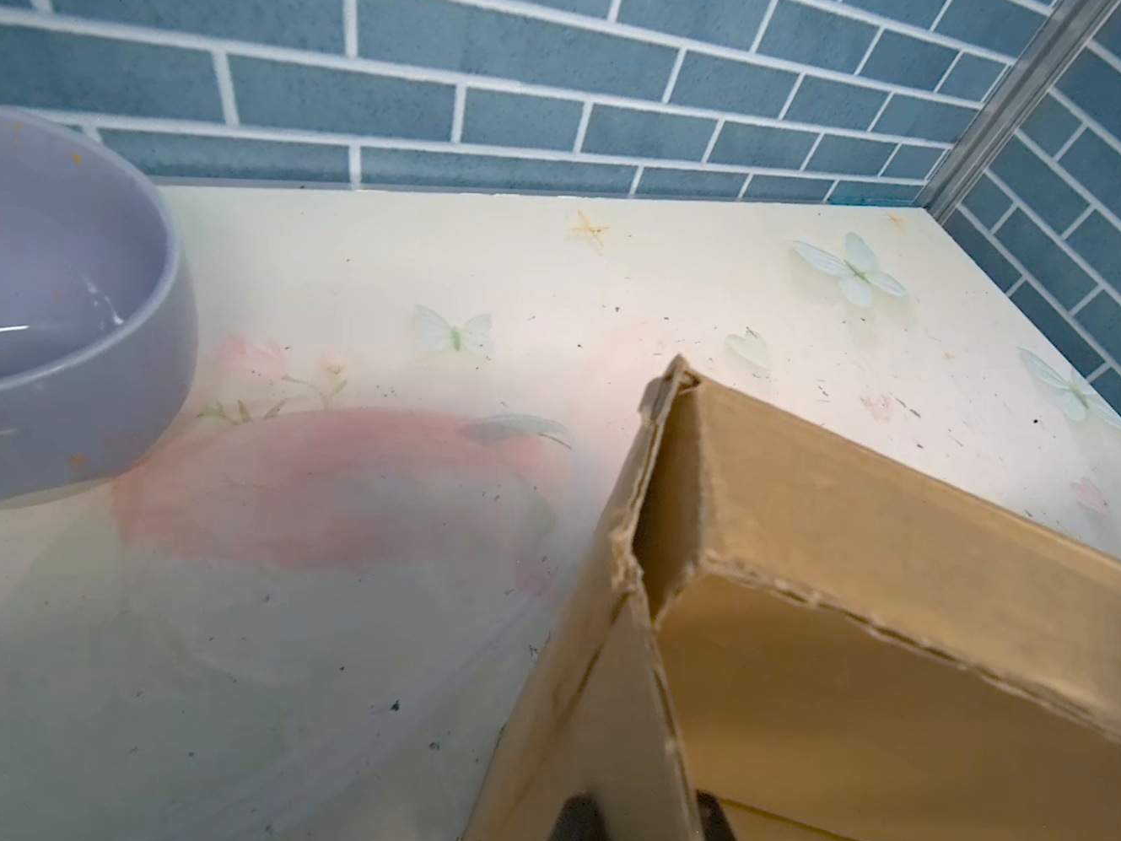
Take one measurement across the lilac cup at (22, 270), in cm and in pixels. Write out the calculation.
True span ≈ 11.7 cm
Opposite edges: (22, 112), (22, 493)
Span in the image = 493 - 112 = 381 px
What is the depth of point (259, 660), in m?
0.20
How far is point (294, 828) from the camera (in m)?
0.18
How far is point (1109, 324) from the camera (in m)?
0.59
